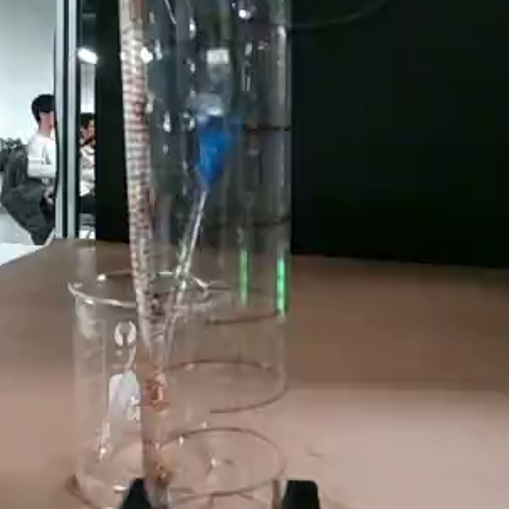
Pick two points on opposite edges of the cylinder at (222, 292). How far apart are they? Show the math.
Real size ≈ 2.9 cm
Edges: (136, 292), (286, 292)
Apparent size = 286 - 136 = 150 px
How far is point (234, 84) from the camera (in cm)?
11.7
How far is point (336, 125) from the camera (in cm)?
130.7
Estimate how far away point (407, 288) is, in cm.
105.7
